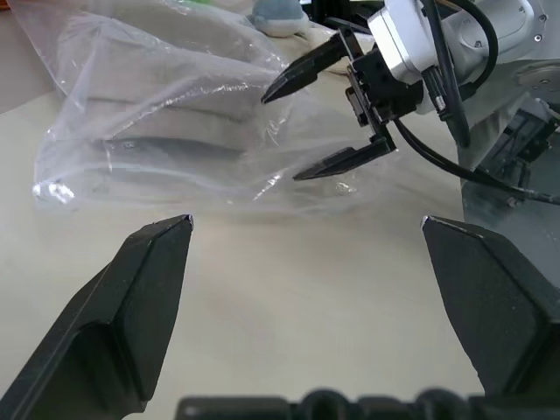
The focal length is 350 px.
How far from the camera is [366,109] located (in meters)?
0.241

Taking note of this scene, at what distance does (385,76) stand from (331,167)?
7.1 cm

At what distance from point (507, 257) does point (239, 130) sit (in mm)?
243

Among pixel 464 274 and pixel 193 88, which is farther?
pixel 193 88

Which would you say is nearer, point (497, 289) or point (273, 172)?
point (497, 289)

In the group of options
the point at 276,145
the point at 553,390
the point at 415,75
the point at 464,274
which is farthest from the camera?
the point at 276,145

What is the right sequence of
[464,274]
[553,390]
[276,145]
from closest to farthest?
[553,390] → [464,274] → [276,145]

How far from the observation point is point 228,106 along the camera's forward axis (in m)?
0.276

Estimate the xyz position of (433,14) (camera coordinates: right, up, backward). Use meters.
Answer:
(0.083, 0.106, -0.182)

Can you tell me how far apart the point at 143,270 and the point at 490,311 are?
0.071m

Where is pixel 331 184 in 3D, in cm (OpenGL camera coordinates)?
(4.3, 2.3, -28.6)

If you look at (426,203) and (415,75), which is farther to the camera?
(426,203)

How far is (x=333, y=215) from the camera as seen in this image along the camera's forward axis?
0.259 metres

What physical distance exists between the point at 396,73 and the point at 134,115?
17.5 centimetres

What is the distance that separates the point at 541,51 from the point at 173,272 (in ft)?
0.923

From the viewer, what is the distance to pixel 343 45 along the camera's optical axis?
252 millimetres

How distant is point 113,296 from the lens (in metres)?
0.062

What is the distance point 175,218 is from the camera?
0.306 feet

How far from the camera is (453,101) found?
18.9cm

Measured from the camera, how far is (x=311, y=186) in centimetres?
27.6

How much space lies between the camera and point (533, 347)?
0.198 ft

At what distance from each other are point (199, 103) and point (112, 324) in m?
0.228

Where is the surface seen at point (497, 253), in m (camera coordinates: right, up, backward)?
(0.046, -0.009, -0.072)
